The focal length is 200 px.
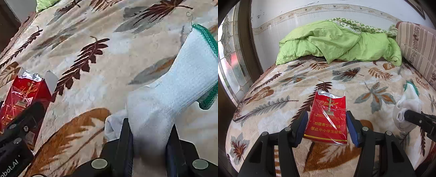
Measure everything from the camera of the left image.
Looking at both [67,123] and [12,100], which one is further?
[67,123]

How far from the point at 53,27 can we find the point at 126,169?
0.558 meters

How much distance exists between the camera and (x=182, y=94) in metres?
0.100

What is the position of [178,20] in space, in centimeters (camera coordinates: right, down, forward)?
(11.7, -11.8, 32.3)

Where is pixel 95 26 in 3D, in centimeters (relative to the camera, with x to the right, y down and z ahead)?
(-3.2, -13.3, 42.8)

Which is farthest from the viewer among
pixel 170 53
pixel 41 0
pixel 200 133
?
pixel 41 0

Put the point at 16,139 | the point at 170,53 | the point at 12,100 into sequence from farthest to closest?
the point at 170,53, the point at 12,100, the point at 16,139

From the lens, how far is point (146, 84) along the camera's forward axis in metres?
0.264

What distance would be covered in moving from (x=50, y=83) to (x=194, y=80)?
0.161 metres

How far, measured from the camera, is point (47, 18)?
0.671m

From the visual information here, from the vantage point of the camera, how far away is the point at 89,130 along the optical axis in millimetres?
252

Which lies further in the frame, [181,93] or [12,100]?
[12,100]

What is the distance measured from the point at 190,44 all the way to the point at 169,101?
3.5cm

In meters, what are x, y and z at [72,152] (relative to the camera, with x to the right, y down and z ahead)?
(-0.047, 0.078, 0.240)

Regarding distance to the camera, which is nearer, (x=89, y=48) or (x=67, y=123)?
(x=67, y=123)

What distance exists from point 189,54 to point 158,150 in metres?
0.054

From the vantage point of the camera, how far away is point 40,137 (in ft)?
0.937

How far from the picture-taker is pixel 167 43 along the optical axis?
0.968 ft

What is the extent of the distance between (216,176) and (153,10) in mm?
369

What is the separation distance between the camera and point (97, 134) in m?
0.243

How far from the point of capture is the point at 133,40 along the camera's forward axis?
34.4cm

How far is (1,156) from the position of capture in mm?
121

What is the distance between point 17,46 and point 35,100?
1.767 ft
